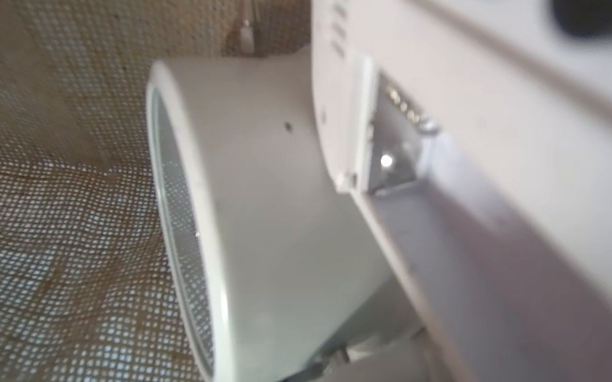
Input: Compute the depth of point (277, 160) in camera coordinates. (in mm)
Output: about 85 millimeters
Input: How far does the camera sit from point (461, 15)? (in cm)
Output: about 5 centimeters
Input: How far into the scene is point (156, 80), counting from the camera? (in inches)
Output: about 4 inches
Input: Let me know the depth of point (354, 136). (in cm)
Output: about 7 centimeters
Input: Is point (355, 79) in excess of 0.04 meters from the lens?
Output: yes
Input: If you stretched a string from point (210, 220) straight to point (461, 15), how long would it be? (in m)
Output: about 0.05 meters
